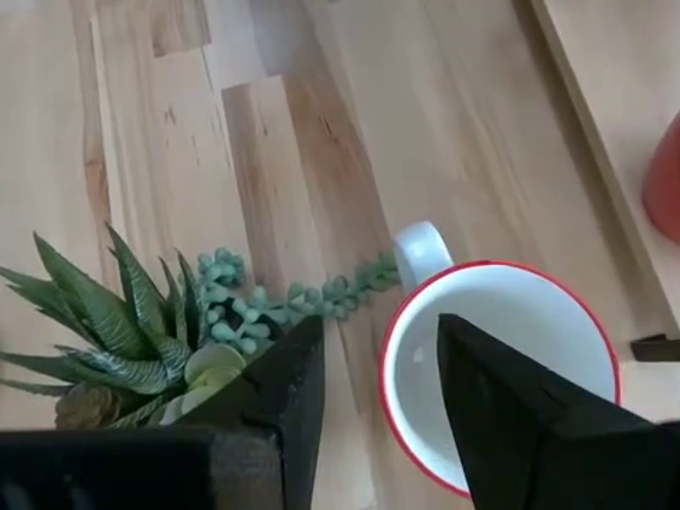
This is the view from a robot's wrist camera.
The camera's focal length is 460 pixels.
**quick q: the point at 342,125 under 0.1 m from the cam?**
no

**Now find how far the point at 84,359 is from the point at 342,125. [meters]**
0.207 m

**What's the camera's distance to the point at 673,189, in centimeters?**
19.7 cm

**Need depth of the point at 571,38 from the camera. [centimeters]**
25.8 cm

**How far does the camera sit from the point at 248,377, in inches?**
2.8 in

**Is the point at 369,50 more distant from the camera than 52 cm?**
no

